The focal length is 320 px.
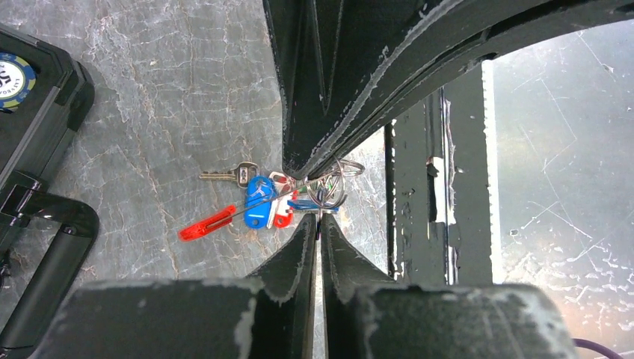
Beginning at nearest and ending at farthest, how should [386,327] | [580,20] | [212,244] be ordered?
[386,327]
[580,20]
[212,244]

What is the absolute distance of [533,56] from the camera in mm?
386

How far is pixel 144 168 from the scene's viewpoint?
0.933ft

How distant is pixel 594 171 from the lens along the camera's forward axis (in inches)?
15.39

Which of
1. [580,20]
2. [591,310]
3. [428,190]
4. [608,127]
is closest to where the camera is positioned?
[580,20]

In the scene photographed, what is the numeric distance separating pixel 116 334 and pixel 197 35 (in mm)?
328

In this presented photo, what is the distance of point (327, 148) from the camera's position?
0.113m

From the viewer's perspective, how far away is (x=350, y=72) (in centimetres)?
9.9

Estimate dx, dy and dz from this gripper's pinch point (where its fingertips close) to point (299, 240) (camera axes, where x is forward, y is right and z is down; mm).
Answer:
(-40, -6, 2)

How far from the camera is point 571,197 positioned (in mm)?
381

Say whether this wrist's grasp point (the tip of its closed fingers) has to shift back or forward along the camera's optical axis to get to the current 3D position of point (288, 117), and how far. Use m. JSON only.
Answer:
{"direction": "back", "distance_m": 0.024}

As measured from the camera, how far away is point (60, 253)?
0.803 ft

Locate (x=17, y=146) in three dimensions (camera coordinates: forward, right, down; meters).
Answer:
(0.215, -0.205, -0.023)

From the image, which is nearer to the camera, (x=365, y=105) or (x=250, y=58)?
(x=365, y=105)

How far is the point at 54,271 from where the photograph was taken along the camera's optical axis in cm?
24.4

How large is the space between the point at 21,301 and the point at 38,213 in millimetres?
71

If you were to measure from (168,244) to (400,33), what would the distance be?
0.276 meters

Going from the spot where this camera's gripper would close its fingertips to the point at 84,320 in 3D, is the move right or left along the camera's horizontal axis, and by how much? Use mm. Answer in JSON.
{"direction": "left", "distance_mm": 21}

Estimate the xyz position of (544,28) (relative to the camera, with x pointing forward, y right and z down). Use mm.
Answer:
(77, 54, -37)

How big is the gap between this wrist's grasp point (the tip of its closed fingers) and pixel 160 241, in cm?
19.6

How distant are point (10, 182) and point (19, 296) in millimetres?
106

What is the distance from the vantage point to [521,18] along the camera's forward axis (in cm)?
7.3

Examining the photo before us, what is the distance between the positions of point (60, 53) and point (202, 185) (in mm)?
139

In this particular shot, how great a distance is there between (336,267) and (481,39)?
2.70 inches

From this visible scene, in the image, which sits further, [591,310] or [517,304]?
[591,310]

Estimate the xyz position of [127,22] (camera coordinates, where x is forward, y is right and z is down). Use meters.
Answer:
(0.291, -0.177, -0.144)
